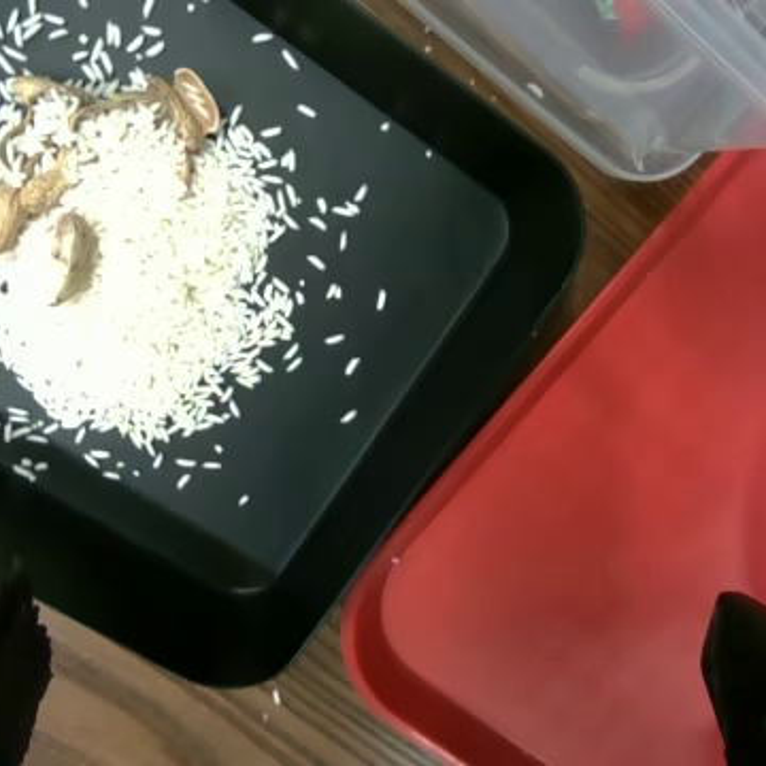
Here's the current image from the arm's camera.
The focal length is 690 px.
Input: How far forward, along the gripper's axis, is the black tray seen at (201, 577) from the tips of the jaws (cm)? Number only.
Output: 11.8
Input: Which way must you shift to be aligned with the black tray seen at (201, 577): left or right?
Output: left
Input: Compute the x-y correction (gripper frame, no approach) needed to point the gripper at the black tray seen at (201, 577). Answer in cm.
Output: left 6.1, down 9.6
